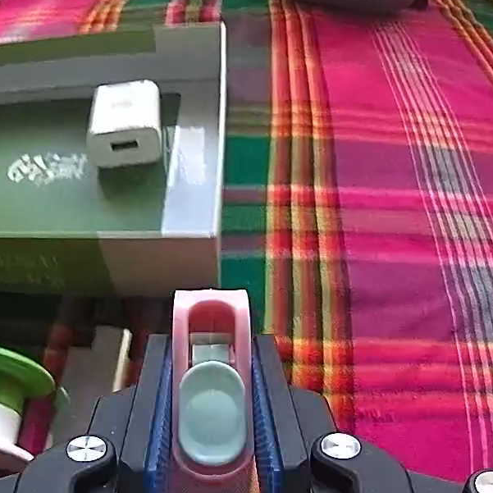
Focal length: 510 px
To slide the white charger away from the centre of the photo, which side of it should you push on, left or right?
Right
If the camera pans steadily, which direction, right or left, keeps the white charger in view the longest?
Left
